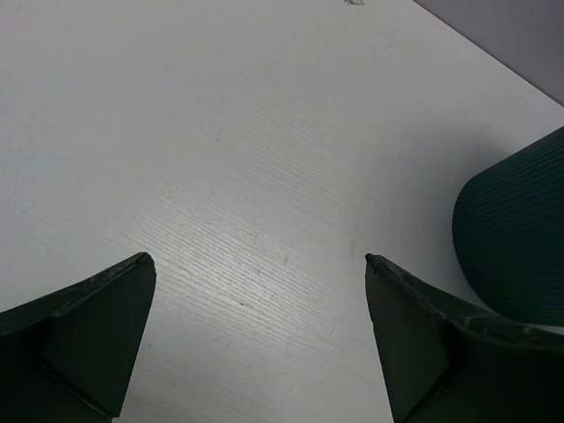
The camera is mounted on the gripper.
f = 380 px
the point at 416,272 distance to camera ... 14.0 inches.
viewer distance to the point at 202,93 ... 13.2 inches.
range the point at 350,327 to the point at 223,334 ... 4.2 inches.
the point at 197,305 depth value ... 11.2 inches.
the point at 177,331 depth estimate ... 10.8 inches.
